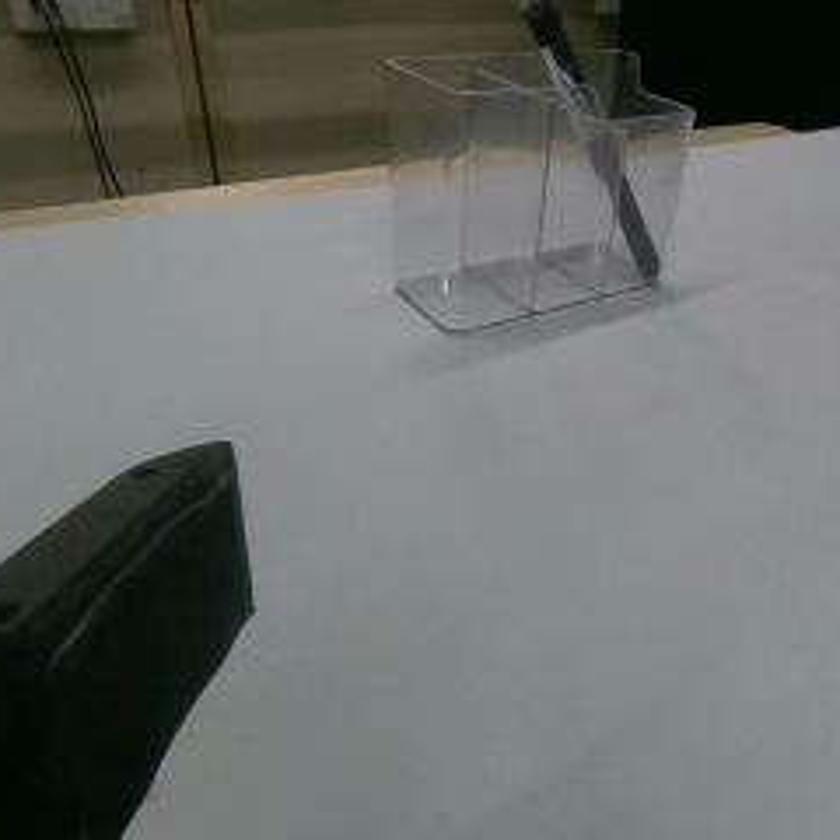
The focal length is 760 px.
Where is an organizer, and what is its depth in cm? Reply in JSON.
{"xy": [537, 162], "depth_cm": 30.4}
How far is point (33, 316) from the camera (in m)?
0.316
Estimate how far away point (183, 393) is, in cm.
28.0
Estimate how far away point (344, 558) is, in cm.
22.0
